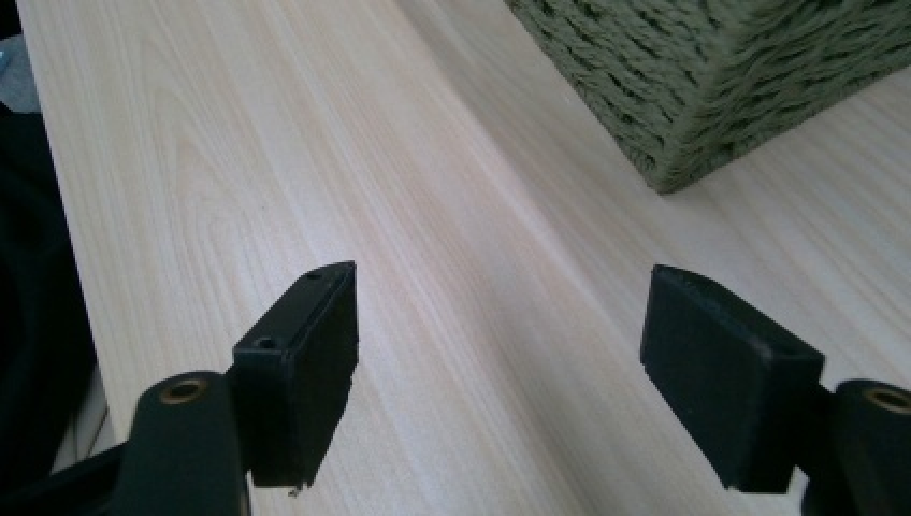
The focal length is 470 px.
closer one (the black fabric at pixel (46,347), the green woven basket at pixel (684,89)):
the green woven basket
